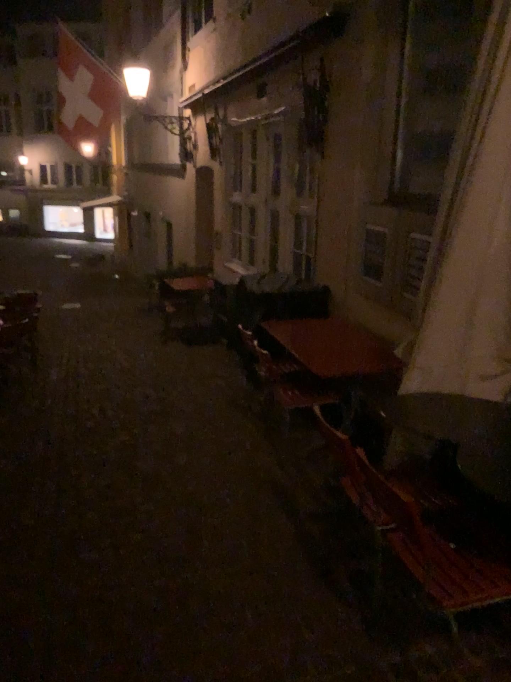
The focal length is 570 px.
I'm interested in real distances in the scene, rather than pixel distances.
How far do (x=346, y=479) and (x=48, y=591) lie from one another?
1.38m

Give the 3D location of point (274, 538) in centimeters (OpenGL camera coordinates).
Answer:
(10, -102, -284)

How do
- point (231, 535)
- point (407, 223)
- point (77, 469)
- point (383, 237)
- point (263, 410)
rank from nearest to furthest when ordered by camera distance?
point (231, 535) → point (77, 469) → point (407, 223) → point (383, 237) → point (263, 410)

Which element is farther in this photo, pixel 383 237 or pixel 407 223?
pixel 383 237

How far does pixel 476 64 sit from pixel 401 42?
1724mm

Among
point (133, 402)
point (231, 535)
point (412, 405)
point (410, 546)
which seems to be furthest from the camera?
point (133, 402)

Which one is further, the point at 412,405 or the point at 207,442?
the point at 207,442

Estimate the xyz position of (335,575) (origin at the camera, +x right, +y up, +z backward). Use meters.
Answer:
(0.36, -1.07, -2.54)

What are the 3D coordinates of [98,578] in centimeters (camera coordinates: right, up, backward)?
(-70, -110, -257)

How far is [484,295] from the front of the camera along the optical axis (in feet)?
8.93

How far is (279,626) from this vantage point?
2.23m

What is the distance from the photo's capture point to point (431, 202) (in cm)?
387

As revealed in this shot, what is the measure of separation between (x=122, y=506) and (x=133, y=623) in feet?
3.29

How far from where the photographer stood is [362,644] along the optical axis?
2.12 m

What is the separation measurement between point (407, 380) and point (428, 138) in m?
1.99

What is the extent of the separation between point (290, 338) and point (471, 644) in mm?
2600

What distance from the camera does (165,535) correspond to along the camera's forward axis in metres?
2.91

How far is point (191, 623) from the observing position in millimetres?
2256

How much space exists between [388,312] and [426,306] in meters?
1.50

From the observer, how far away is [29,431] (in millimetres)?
4395

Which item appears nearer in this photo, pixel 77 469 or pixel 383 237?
pixel 77 469

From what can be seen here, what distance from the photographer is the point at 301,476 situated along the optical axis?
3.52m

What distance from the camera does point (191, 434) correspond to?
4.27m
